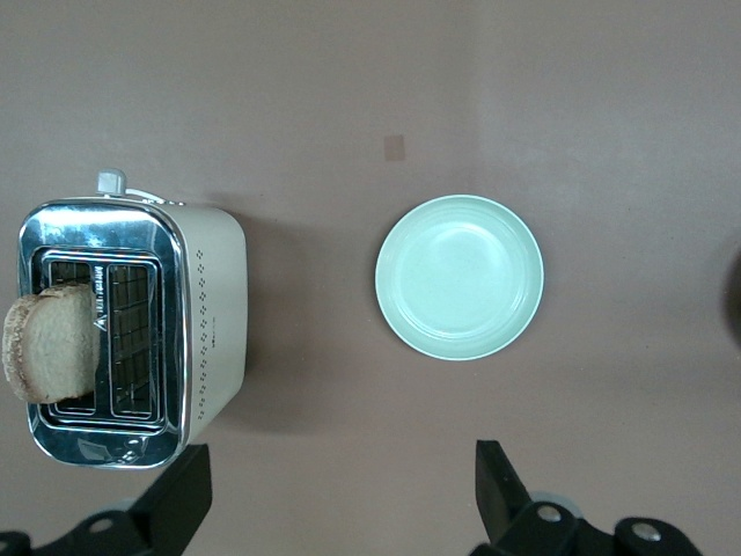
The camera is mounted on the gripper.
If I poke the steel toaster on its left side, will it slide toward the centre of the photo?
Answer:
yes
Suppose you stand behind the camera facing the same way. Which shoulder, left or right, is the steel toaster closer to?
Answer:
left
